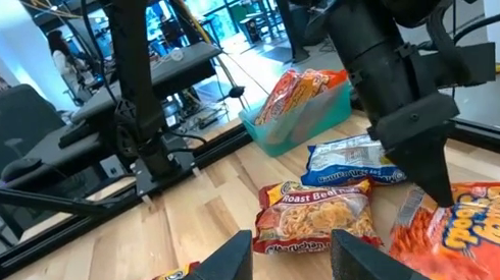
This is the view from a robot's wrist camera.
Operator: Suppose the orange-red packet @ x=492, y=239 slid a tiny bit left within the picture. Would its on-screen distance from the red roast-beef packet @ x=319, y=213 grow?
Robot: no
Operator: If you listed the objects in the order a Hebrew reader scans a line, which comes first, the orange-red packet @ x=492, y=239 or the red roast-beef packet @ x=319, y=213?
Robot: the orange-red packet
